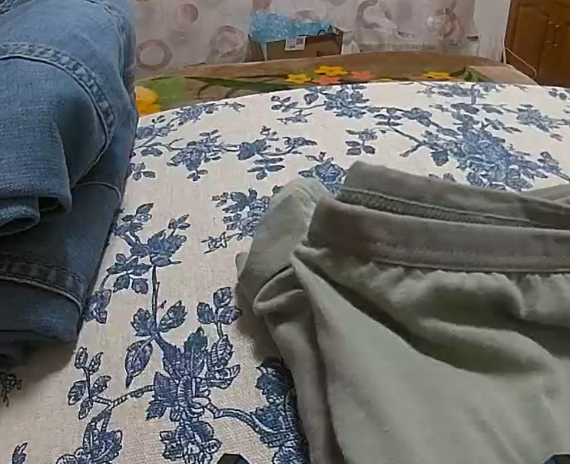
Input: Depth estimate for the spot at x=382, y=134, please. Use cm. No need to be exact. Write numbers in words.
Output: twenty-eight centimetres
Input: How much further from the lens than the spot at x=563, y=243 is the blue-flowered bed cover at pixel x=177, y=292, in cm? No need to be exact. Write numbers in words.
Output: five centimetres
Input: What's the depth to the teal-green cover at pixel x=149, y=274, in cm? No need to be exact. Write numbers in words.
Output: no teal-green cover in view
Input: Is the spot at x=517, y=349 at less than 5 centimetres from the camera?
Output: nope
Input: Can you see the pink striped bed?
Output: nope
